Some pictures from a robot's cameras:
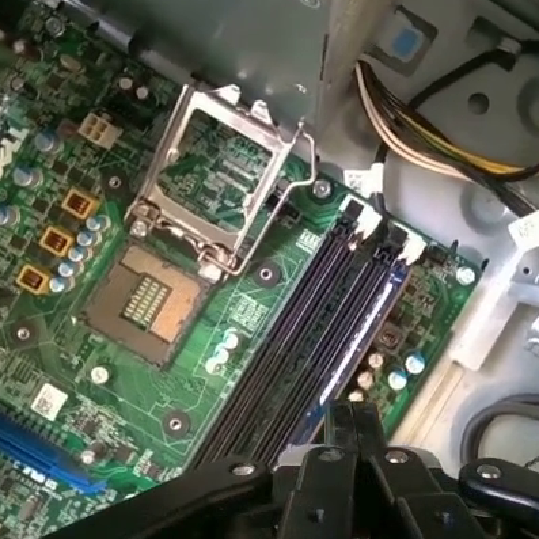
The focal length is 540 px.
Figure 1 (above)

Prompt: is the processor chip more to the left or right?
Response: Left.

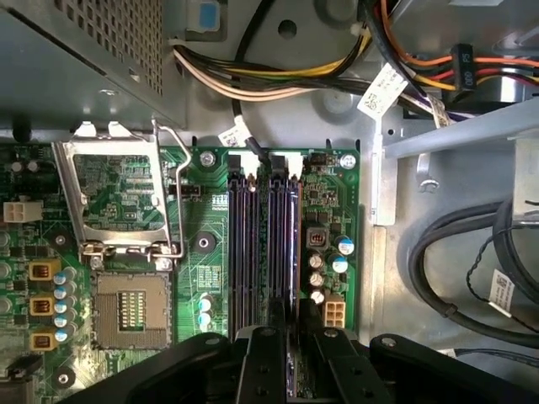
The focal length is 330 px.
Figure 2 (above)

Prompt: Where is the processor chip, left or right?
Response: Left.

